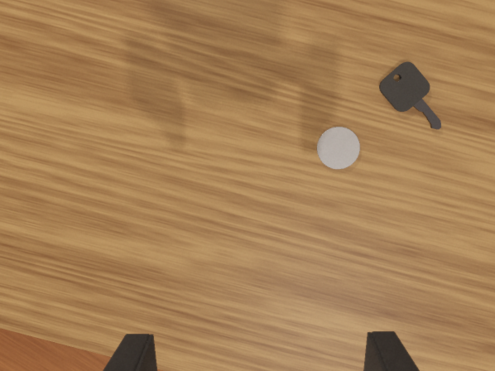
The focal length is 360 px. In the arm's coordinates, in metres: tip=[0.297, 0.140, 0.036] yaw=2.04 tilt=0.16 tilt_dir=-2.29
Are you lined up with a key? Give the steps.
Key: at (409, 92)
Where the gripper would land: (271, 243)
Offset right in the picture ≈ 0.075 m
Offset up in the picture ≈ 0.088 m
Picture right, in the arm's axes = (cos(yaw), sin(yaw)) = (cos(2.04), sin(2.04)) = (-0.452, 0.892)
Picture up, in the arm's axes = (-sin(yaw), cos(yaw)) = (-0.892, -0.452)
Move = offset right * picture right + offset up * picture up = 0.075 * (-0.452, 0.892) + 0.088 * (-0.892, -0.452) = (-0.112, 0.027) m
New position = tip + move = (0.297, 0.140) + (-0.112, 0.027) = (0.185, 0.167) m
Distance to move = sqrt((-0.112)^2 + 0.027^2) = 0.115 m
Lined up (within 0.02 m)? 0.115 >= 0.02, so no
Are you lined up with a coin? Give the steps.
Coin: at (338, 147)
Where the gripper would land: (271, 243)
Offset right in the picture ≈ 0.037 m
Offset up in the picture ≈ 0.057 m
Picture right, in the arm's axes = (cos(yaw), sin(yaw)) = (cos(2.04), sin(2.04)) = (-0.452, 0.892)
Picture up, in the arm's axes = (-sin(yaw), cos(yaw)) = (-0.892, -0.452)
Move = offset right * picture right + offset up * picture up = 0.037 * (-0.452, 0.892) + 0.057 * (-0.892, -0.452) = (-0.068, 0.007) m
New position = tip + move = (0.297, 0.140) + (-0.068, 0.007) = (0.229, 0.147) m
Distance to move = sqrt((-0.068)^2 + 0.007^2) = 0.068 m
Lined up (within 0.02 m)? 0.068 >= 0.02, so no
